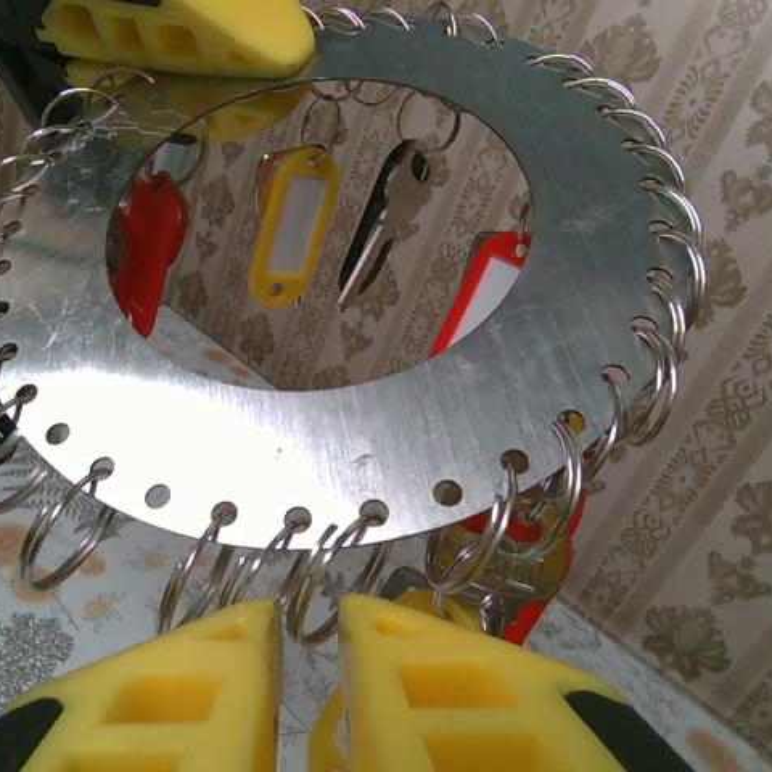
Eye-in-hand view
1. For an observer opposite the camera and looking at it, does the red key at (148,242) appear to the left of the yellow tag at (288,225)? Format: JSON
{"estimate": "no"}
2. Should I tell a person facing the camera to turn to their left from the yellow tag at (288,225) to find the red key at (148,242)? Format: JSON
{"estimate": "no"}
